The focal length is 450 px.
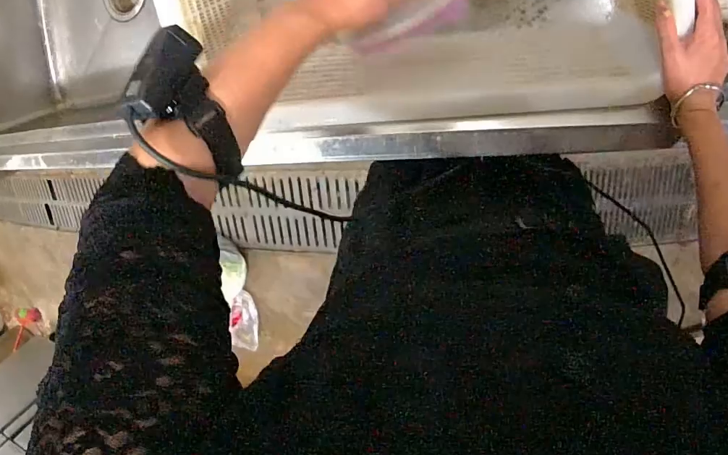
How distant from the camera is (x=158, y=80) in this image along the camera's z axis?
25.6cm

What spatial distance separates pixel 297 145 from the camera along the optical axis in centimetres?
47.8

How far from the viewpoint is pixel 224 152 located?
0.297 metres

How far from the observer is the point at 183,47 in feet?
0.871

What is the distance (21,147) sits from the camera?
2.168ft

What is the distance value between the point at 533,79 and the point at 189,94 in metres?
0.334

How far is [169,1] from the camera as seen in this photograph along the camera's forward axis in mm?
401

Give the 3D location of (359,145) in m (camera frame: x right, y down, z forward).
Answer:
(-0.004, -0.085, 0.461)

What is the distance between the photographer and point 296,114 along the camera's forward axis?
0.460 metres

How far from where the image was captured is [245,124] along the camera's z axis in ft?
1.026

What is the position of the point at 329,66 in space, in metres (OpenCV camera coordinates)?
(-0.039, -0.187, 0.497)

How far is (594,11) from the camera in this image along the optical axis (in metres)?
0.442

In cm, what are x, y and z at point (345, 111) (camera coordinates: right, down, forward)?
(-1.8, -12.0, 45.1)
